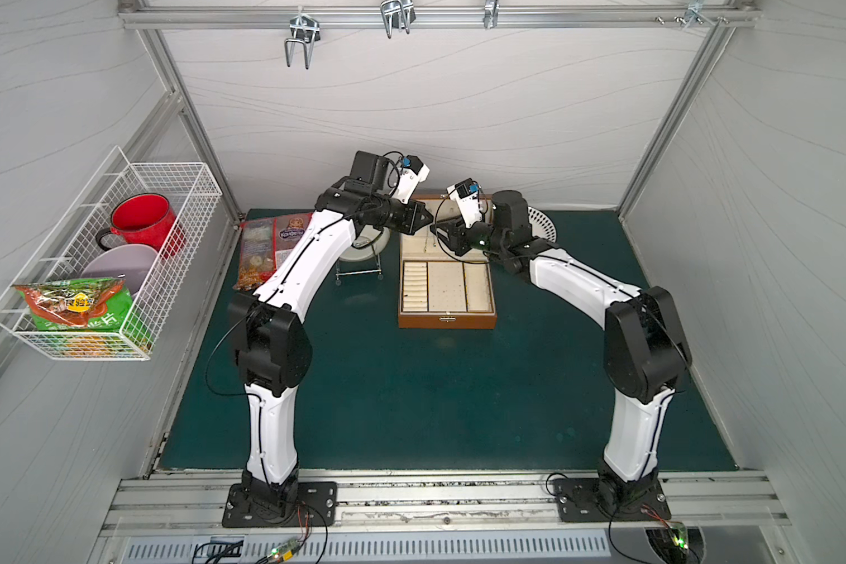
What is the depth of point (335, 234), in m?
0.61
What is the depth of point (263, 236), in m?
1.11
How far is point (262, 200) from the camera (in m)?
1.22
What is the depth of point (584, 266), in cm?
63.8
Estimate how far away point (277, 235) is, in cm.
111.0
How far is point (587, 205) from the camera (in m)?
1.28
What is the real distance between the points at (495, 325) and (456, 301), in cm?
10.6
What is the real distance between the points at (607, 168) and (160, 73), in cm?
115.0
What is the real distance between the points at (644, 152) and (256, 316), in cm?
108.1
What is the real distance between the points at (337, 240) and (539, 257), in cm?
33.3
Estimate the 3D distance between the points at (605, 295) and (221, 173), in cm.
101.9
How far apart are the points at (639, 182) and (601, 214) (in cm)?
14.4
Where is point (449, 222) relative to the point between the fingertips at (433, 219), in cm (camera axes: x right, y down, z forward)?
3.1, 0.9, -3.4
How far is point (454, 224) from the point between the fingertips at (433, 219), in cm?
5.9
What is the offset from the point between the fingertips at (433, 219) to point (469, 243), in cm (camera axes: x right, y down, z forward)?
7.1, 5.1, -3.9
